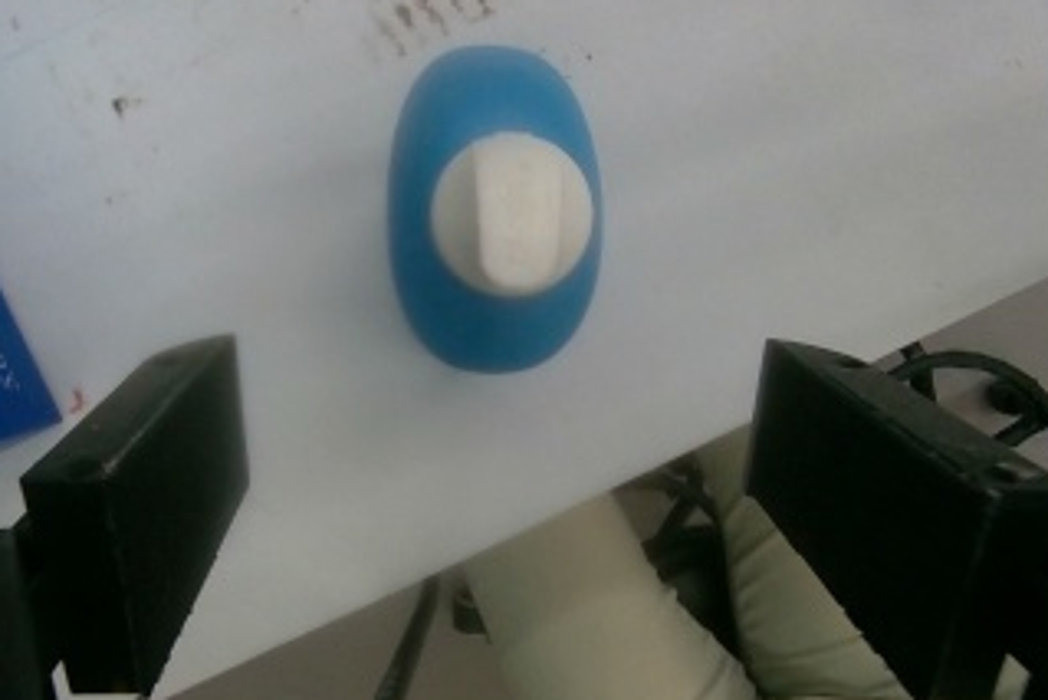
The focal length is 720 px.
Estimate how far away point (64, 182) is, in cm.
32.1
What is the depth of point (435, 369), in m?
0.33
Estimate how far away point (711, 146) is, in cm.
33.1
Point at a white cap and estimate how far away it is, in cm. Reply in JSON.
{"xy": [510, 198], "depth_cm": 13.6}
